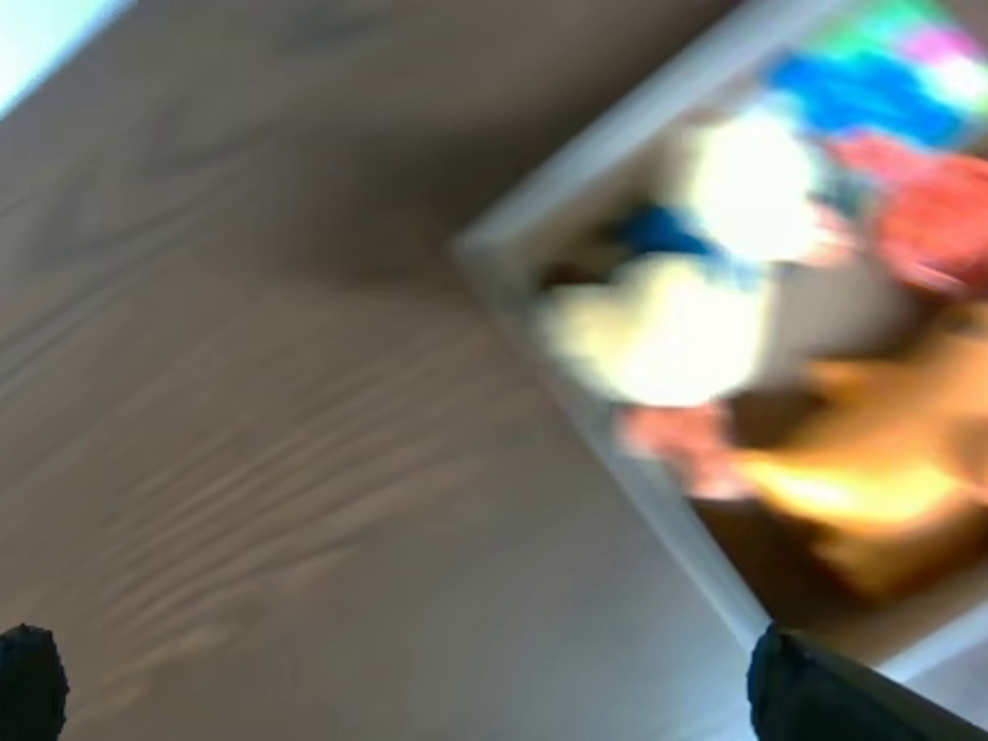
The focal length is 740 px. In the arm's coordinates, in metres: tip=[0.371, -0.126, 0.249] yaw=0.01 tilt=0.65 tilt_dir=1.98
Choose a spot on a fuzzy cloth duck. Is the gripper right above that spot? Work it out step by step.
Fuzzy cloth duck: at (656, 336)
Spot straight below the gripper: (551, 552)
Gap right in the picture ≈ 0.045 m
Gap up in the picture ≈ 0.083 m
Picture right, in the arm's axes = (cos(yaw), sin(yaw)) = (cos(0.01), sin(0.01)) = (1.000, 0.010)
Picture up, in the arm's axes = (-sin(yaw), cos(yaw)) = (-0.010, 1.000)
Move = gap right * picture right + gap up * picture up = 0.045 * (1.000, 0.010) + 0.083 * (-0.010, 1.000) = (0.044, 0.083) m
Target = tip + move = (0.371, -0.126) + (0.044, 0.083) = (0.415, -0.043) m
Length of the move = sqrt(0.044^2 + 0.083^2) = 0.094 m
Lined up (within 0.02 m)? 0.094 >= 0.02, so no
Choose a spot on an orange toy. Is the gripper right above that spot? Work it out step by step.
Orange toy: at (952, 429)
Spot straight below the gripper: (551, 552)
Gap right in the picture ≈ 0.152 m
Gap up in the picture ≈ 0.049 m
Picture right, in the arm's axes = (cos(yaw), sin(yaw)) = (cos(0.01), sin(0.01)) = (1.000, 0.010)
Picture up, in the arm's axes = (-sin(yaw), cos(yaw)) = (-0.010, 1.000)
Move = gap right * picture right + gap up * picture up = 0.152 * (1.000, 0.010) + 0.049 * (-0.010, 1.000) = (0.152, 0.051) m
Target = tip + move = (0.371, -0.126) + (0.152, 0.051) = (0.523, -0.075) m
Length of the move = sqrt(0.152^2 + 0.051^2) = 0.160 m
Lined up (within 0.02 m)? 0.160 >= 0.02, so no
